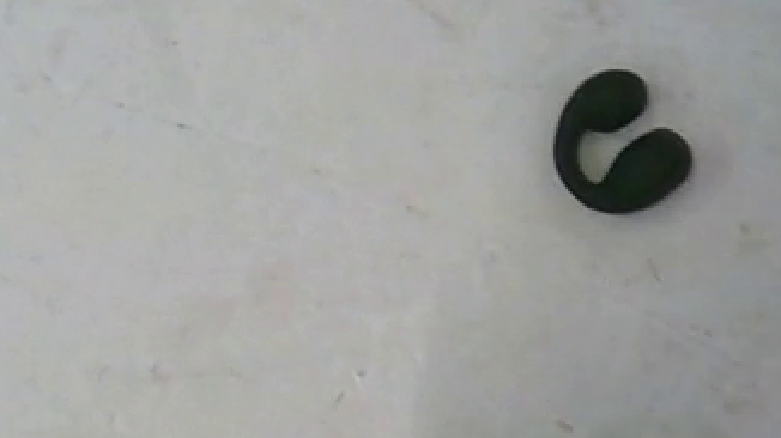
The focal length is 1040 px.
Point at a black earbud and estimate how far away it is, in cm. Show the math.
Location: (652, 163)
Edges: (575, 91), (655, 205)
Apparent size = √((655 - 575)² + (205 - 91)²) = 139 px
True size ≈ 2.6 cm
Depth = focal length × true size / apparent size = 1040 × 2.6 / 139 = 19.5 cm
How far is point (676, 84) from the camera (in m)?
0.199
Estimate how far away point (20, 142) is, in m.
0.192
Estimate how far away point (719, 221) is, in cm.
20.5
